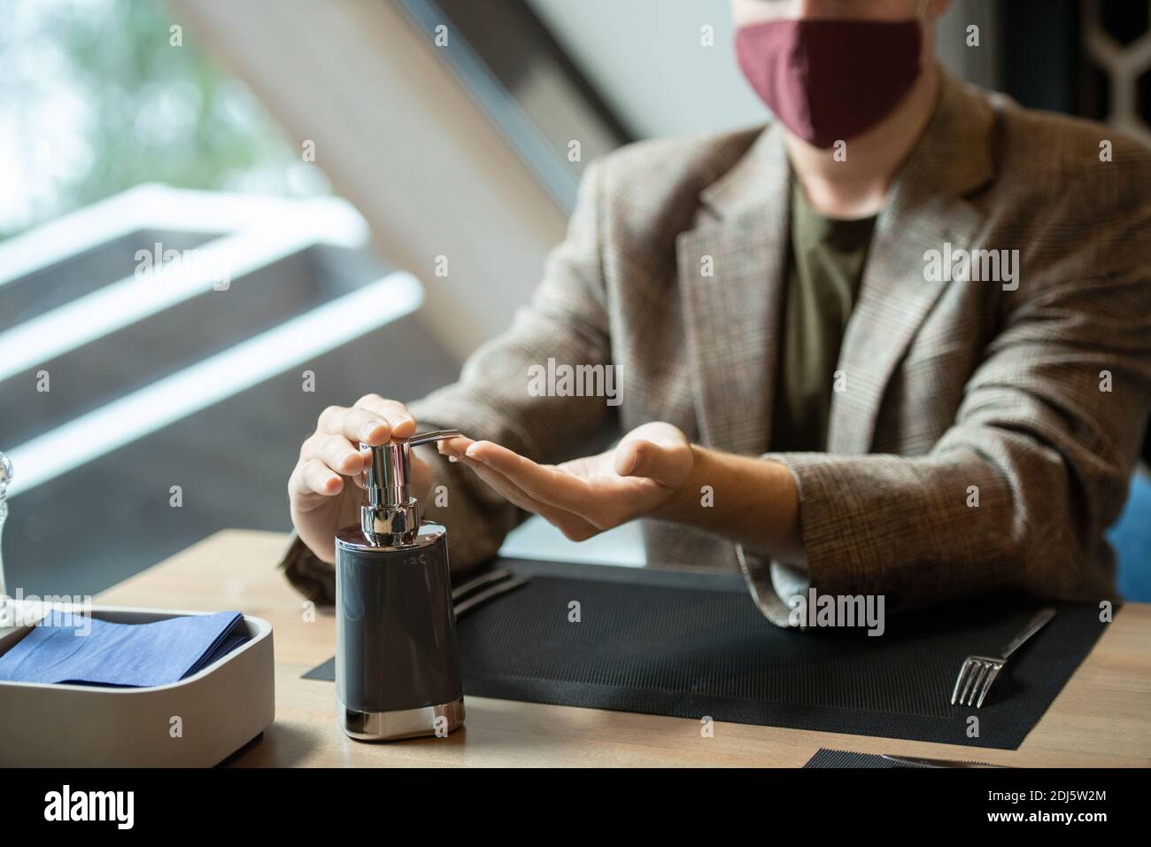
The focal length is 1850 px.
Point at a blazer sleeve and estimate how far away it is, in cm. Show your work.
Position in the image: (511, 401)
Edge pixels: (328, 602), (598, 166)
Span in the image = √((598 − 328)² + (602 − 166)²) = 513 px
Real span ≈ 42.4 cm
Distance = focal length × real span ÷ span in the image = 1850 × 42.4 ÷ 513 = 152.9 cm
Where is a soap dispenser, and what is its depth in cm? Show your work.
Position in the image: (396, 612)
Edge pixels: (391, 441), (398, 736)
Span in the image = √((398 − 391)² + (736 − 441)²) = 295 px
Real span ≈ 16.9 cm
Distance = focal length × real span ÷ span in the image = 1850 × 16.9 ÷ 295 = 106.0 cm
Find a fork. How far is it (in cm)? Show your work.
Position in the image: (991, 665)
Edge pixels: (951, 703), (1052, 609)
Span in the image = √((1052 − 951)² + (703 − 609)²) = 138 px
Real span ≈ 8.4 cm
Distance = focal length × real span ÷ span in the image = 1850 × 8.4 ÷ 138 = 112.6 cm
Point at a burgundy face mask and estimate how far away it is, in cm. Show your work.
Position in the image: (830, 72)
Edge pixels: (740, 69), (917, 72)
Span in the image = √((917 − 740)² + (72 − 69)²) = 177 px
Real span ≈ 14.3 cm
Distance = focal length × real span ÷ span in the image = 1850 × 14.3 ÷ 177 = 149.5 cm
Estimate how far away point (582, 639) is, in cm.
121.3
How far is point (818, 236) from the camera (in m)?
1.580
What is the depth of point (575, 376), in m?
1.597
